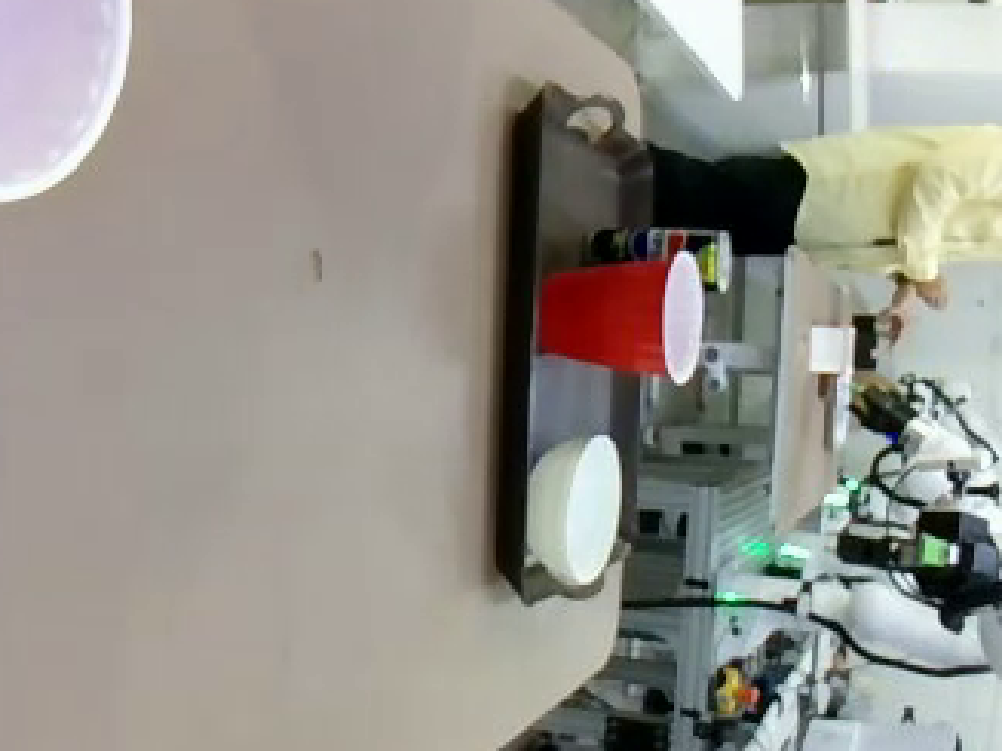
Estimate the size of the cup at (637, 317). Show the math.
Physical span ≈ 12.7 cm
Edge pixels: (540, 317), (703, 317)
Span in pixels = 703 - 540 = 163 px
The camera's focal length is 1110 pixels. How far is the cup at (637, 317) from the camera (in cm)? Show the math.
Distance = focal length · physical span / span in pixels = 1110 · 12.7 / 163 = 86.5 cm
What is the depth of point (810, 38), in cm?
386.3
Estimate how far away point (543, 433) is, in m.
0.88
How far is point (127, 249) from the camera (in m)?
0.44
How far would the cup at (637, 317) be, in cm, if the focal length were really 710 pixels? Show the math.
Distance = focal length · physical span / span in pixels = 710 · 12.7 / 163 = 55.3 cm
